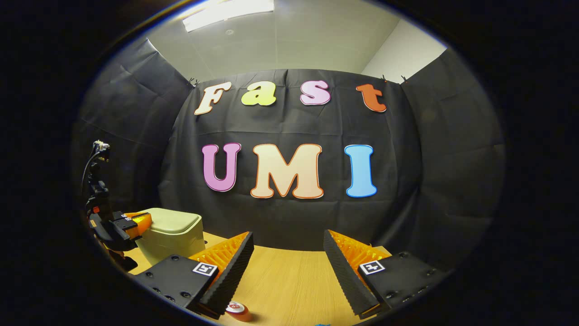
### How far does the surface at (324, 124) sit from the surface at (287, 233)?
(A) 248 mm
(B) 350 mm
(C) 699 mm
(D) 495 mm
C

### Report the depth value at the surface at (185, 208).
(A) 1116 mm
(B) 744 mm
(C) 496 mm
B

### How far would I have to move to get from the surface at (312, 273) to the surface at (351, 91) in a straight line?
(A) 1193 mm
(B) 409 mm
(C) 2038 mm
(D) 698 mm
A

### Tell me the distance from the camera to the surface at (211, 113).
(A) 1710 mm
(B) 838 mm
B

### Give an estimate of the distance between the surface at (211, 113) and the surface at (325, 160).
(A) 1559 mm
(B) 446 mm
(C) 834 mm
C

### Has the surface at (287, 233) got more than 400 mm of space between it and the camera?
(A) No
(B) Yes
B

